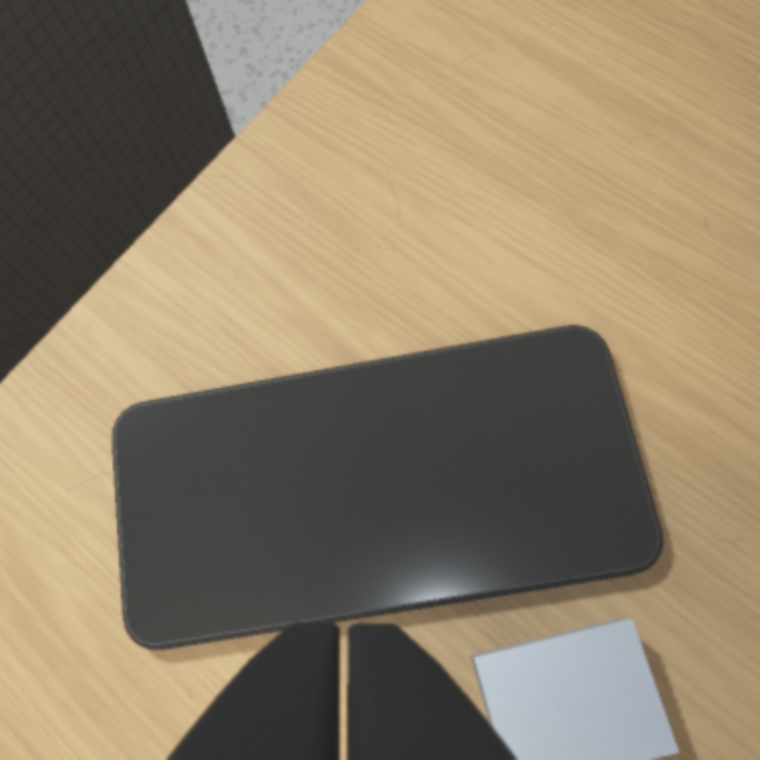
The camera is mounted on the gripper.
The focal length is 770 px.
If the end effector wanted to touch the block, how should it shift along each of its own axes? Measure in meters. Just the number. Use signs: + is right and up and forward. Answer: 0.060, -0.074, 0.064
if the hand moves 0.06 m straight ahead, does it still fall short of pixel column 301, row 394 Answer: Yes.
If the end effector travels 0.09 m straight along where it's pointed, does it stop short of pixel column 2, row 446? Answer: Yes.
